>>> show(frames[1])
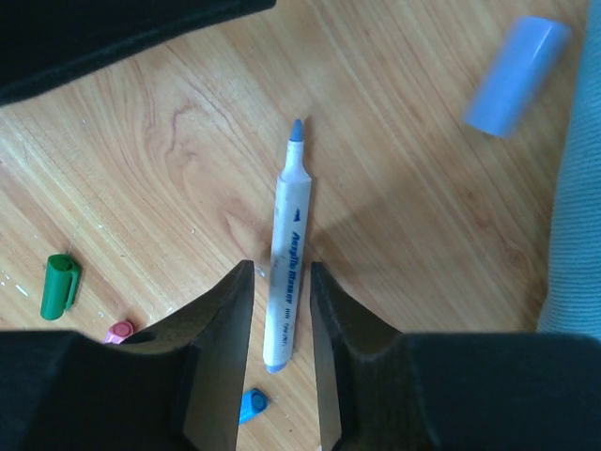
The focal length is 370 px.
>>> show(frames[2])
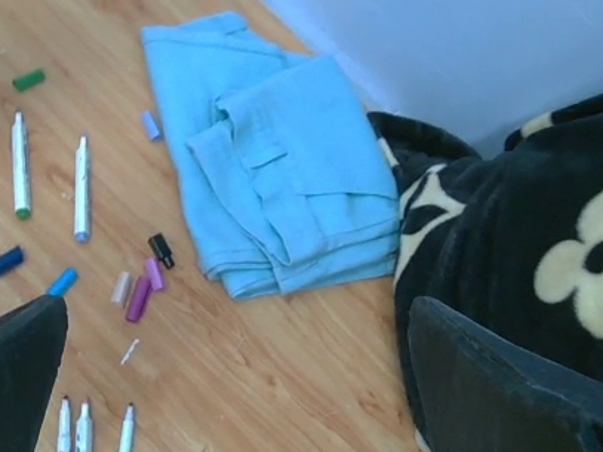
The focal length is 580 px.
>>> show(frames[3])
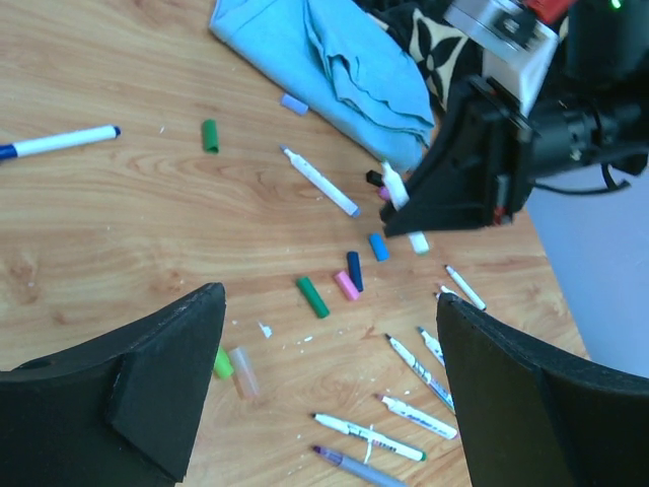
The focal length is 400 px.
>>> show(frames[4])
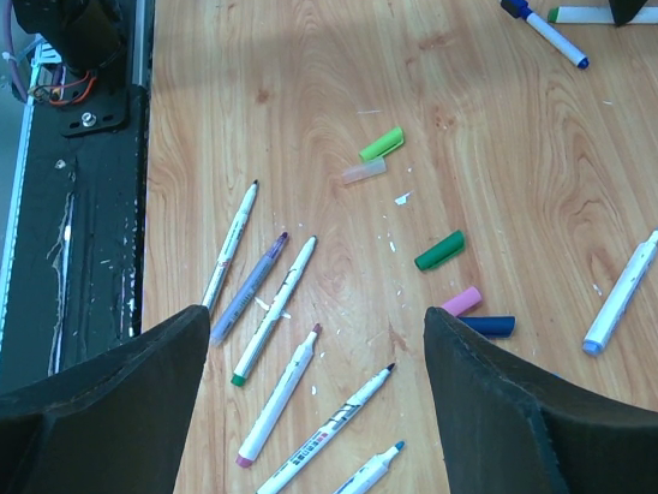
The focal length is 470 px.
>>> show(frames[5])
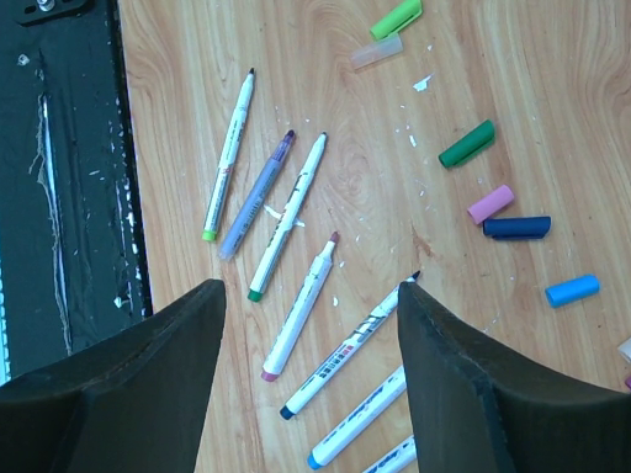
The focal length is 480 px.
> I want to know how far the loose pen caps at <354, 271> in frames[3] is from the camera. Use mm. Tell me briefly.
Maybe 403mm.
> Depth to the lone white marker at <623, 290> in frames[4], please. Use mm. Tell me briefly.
Roughly 323mm.
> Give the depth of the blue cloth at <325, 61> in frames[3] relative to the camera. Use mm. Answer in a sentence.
It's roughly 456mm from the lens.
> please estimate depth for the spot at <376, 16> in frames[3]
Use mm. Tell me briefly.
Roughly 621mm.
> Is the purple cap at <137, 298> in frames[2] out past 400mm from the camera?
Yes.
